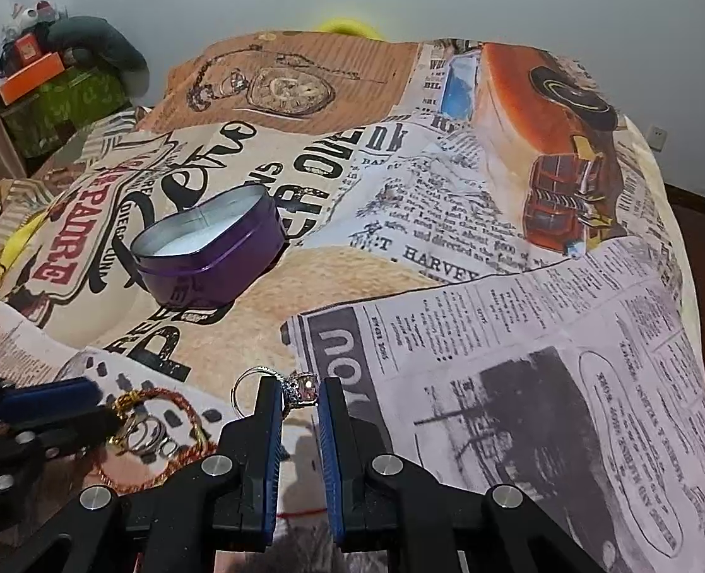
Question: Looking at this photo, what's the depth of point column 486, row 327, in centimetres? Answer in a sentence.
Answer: Point column 486, row 327 has a depth from the camera of 21.0 centimetres.

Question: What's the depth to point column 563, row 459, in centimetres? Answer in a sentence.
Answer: Measured from the camera, point column 563, row 459 is 15.8 centimetres away.

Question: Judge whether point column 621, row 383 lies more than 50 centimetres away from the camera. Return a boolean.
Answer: false

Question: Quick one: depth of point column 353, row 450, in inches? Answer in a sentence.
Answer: In camera coordinates, point column 353, row 450 has a depth of 3.4 inches.

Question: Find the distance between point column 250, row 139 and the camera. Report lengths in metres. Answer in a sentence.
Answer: The camera is separated from point column 250, row 139 by 0.395 metres.

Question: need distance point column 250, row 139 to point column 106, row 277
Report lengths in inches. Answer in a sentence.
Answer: The segment joining point column 250, row 139 and point column 106, row 277 has a length of 8.6 inches.

